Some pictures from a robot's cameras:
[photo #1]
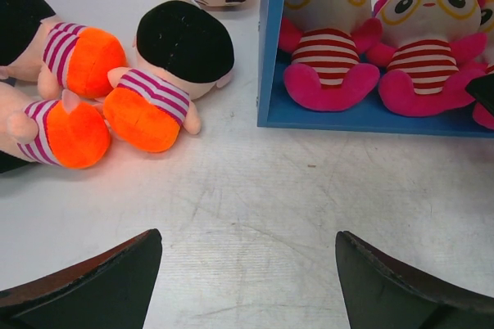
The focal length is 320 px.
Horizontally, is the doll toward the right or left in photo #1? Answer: right
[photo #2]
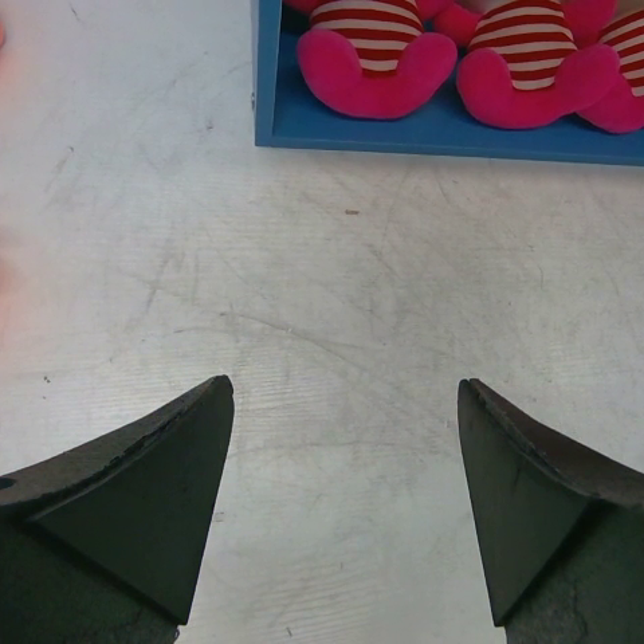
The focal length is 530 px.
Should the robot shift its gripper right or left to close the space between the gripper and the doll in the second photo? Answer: right
